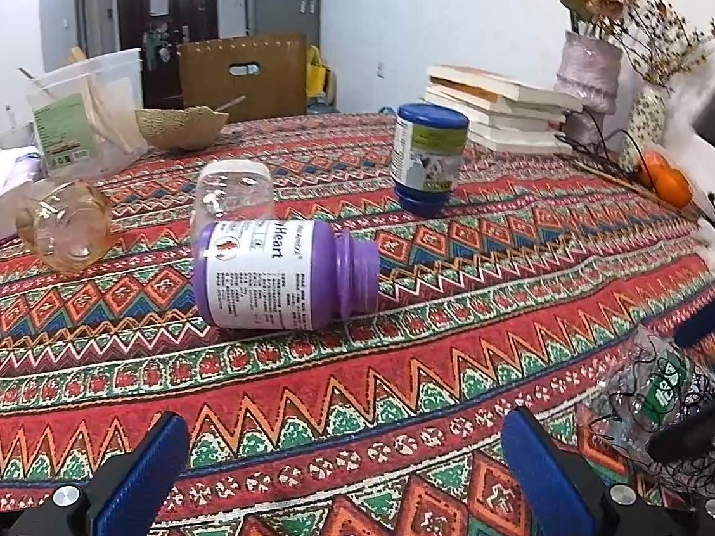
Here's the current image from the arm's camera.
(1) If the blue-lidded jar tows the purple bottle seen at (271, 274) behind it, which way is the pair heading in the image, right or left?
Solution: right
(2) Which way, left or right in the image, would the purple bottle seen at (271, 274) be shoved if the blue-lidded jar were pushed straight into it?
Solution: left
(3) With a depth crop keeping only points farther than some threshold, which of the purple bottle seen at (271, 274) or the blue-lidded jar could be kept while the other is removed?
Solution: the blue-lidded jar
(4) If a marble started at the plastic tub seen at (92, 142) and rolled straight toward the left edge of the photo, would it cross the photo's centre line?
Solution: no
